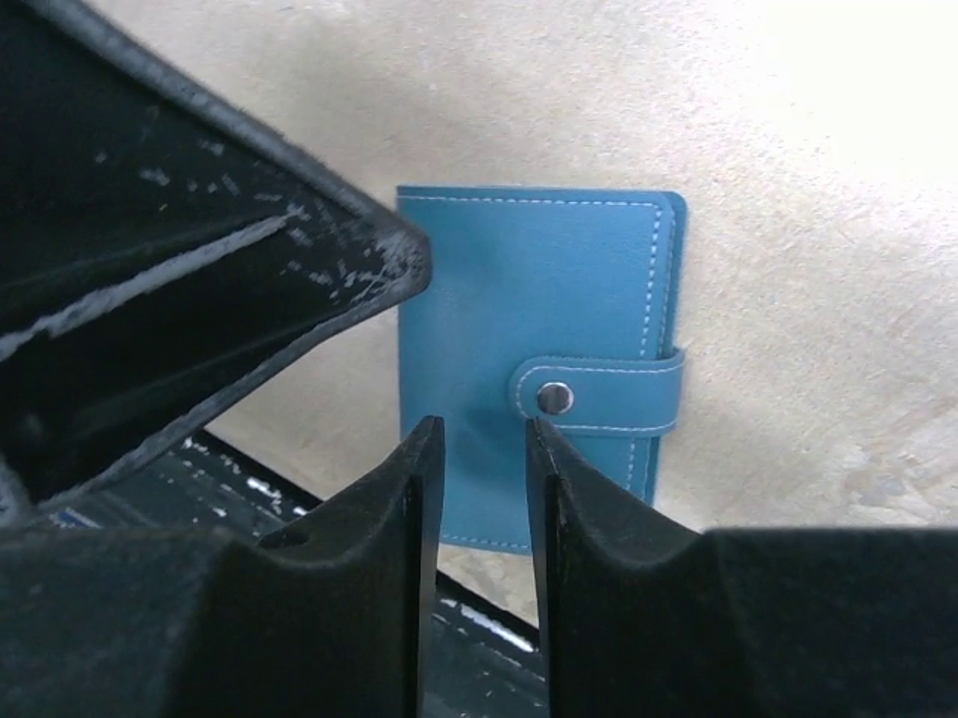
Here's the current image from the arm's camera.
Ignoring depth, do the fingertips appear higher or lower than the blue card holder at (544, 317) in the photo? lower
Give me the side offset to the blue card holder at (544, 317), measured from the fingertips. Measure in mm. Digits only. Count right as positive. +15
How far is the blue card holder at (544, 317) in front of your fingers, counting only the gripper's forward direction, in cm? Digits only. 2.4
